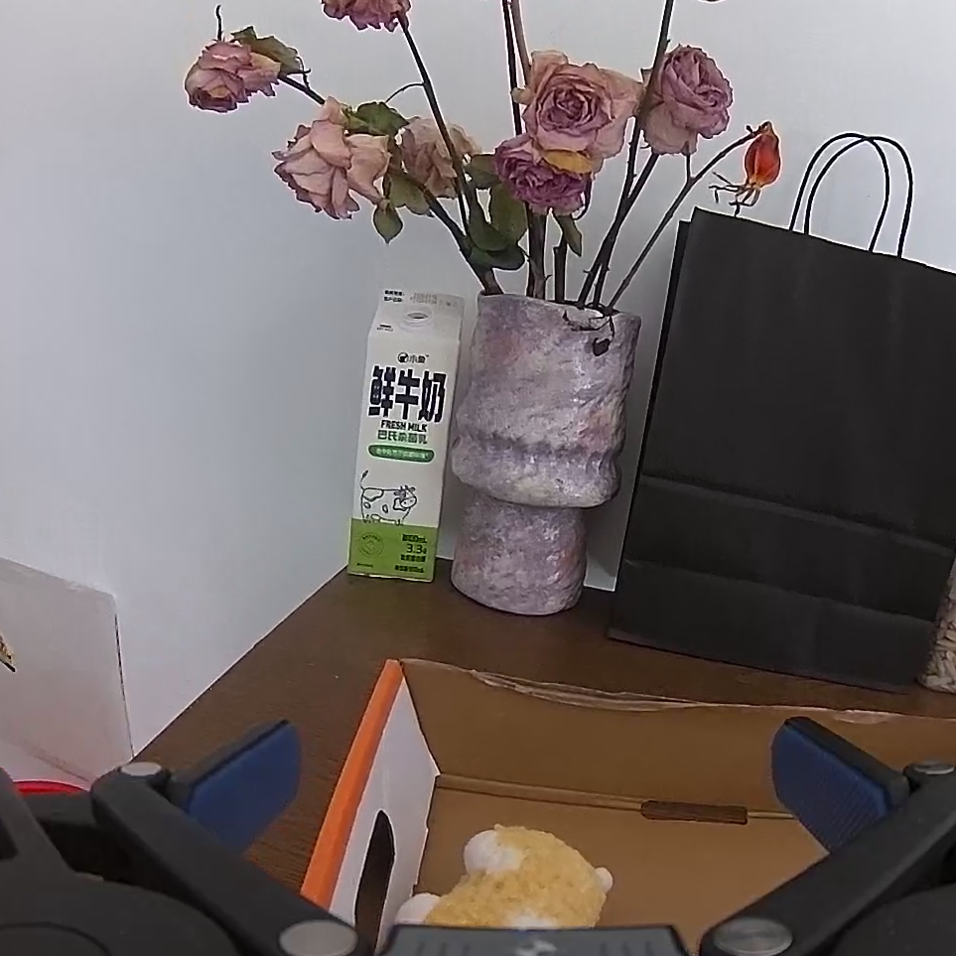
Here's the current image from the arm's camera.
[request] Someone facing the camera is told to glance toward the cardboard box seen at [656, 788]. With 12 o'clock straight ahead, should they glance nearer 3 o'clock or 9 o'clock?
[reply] 9 o'clock
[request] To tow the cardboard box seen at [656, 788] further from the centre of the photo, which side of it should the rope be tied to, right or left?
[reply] Right
